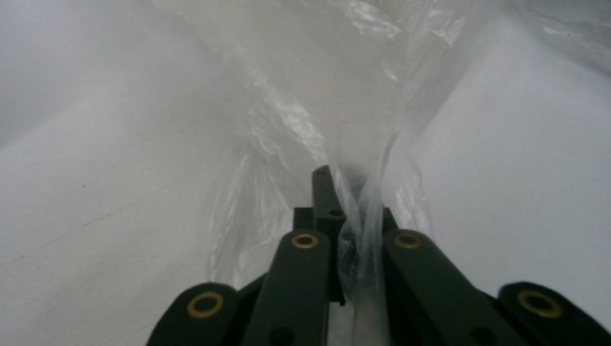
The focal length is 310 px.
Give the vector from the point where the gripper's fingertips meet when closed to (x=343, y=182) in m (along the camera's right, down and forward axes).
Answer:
(0.003, -0.004, -0.009)

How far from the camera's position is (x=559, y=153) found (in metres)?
0.144

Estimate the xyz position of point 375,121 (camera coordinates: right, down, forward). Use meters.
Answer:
(0.033, -0.024, 0.149)

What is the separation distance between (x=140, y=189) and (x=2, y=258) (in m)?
0.044

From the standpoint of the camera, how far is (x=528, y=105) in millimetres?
158

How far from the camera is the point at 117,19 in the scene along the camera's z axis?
0.158 m

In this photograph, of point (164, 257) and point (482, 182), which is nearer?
point (164, 257)

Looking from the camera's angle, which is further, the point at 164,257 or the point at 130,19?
the point at 130,19

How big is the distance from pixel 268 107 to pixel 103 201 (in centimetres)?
7.7

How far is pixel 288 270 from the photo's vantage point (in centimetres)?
6.5

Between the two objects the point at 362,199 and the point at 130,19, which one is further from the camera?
the point at 130,19

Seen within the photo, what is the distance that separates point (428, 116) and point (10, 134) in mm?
175

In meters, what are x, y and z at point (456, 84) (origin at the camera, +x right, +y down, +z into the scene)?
(0.078, -0.046, 0.161)

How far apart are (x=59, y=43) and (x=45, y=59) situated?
0.011 metres

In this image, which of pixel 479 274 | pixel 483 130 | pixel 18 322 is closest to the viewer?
pixel 18 322

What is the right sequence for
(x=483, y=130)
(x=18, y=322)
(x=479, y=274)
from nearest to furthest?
(x=18, y=322)
(x=479, y=274)
(x=483, y=130)

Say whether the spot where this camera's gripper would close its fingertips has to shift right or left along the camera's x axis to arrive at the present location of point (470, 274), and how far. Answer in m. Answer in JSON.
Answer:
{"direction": "right", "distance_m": 0.049}

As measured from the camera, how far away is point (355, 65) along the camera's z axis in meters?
0.175

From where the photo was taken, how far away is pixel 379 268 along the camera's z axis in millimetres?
75

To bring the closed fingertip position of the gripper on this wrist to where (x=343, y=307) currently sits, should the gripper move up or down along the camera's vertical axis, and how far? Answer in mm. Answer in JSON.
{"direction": "down", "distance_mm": 26}

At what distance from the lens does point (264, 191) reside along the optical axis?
0.372 ft

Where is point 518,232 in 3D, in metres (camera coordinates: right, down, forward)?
(0.083, 0.023, 0.122)

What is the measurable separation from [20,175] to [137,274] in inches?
2.36

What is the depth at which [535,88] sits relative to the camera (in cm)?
16.5

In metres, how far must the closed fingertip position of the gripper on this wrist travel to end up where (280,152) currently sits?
0.031

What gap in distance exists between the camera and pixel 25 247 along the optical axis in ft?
0.331

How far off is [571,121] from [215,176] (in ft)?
0.568
